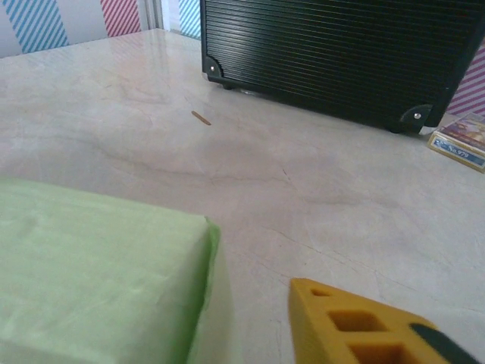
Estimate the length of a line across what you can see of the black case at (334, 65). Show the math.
Actual span ≈ 29.4 cm
Edges: (202, 65), (467, 65)
Span in pixels = 467 - 202 = 265 px
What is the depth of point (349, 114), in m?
0.349
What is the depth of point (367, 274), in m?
0.196
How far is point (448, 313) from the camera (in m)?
0.177
